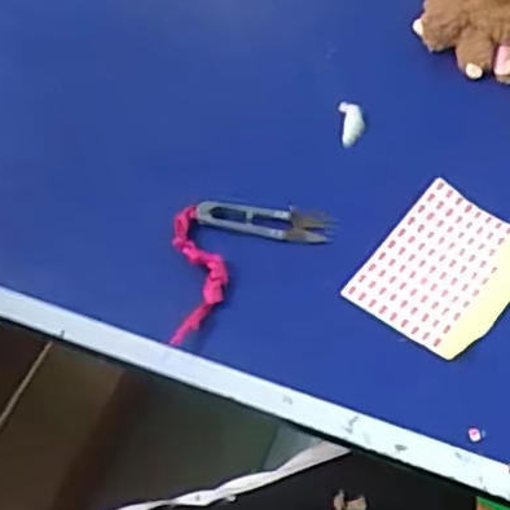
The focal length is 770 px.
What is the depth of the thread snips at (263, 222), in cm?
58.4
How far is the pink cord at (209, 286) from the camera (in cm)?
55.6
